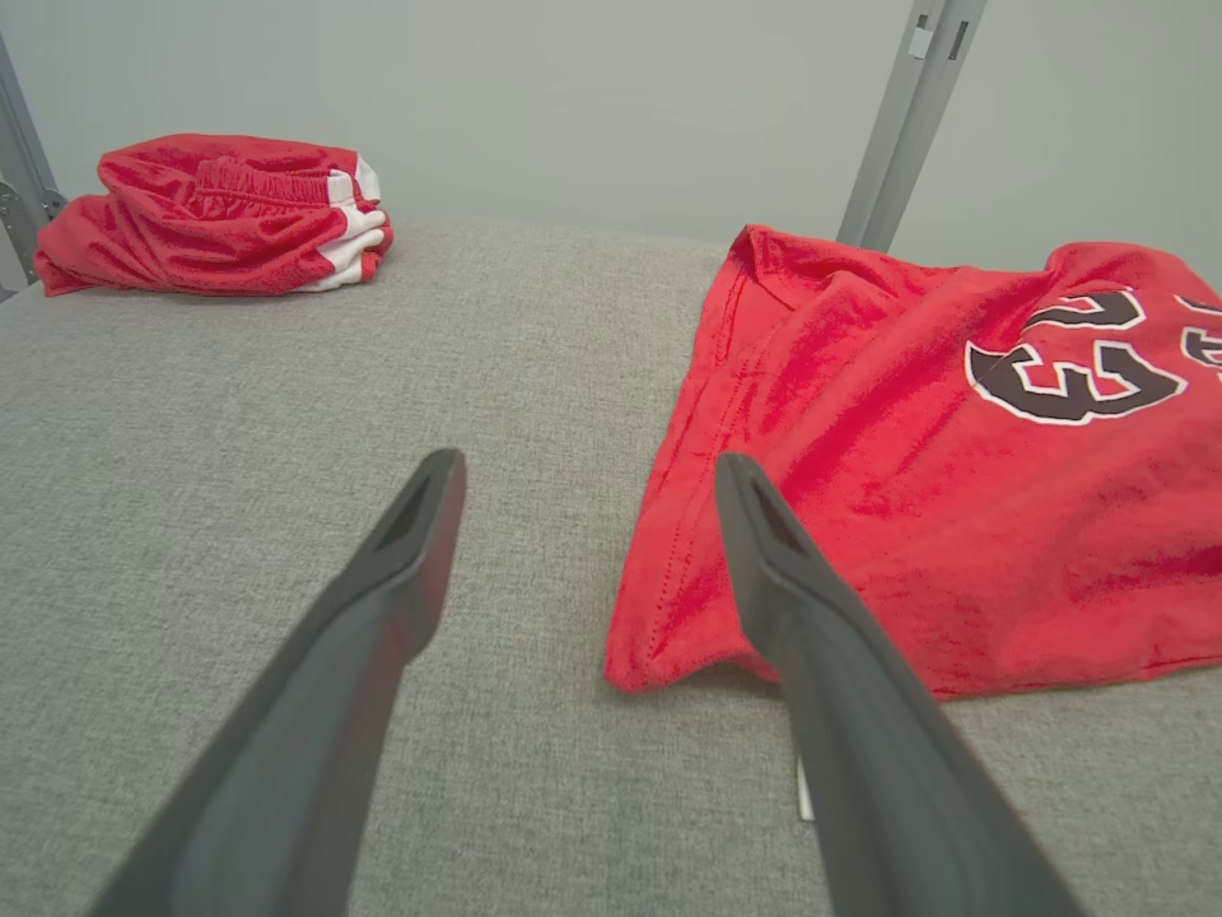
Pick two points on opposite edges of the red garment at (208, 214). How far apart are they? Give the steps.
Physical span ≈ 17.4 cm
Endpoints: (60, 214), (385, 214)
Span in pixels = 385 − 60 = 325 px
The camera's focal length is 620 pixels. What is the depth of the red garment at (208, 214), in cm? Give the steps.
Depth = focal length × physical span ÷ span in pixels = 620 × 17.4 ÷ 325 = 33.2 cm
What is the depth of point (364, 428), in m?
0.24
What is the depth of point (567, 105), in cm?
66.2
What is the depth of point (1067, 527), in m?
0.18
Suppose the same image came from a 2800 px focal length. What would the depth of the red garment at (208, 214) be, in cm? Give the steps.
Depth = focal length × physical span ÷ span in pixels = 2800 × 17.4 ÷ 325 = 149.9 cm
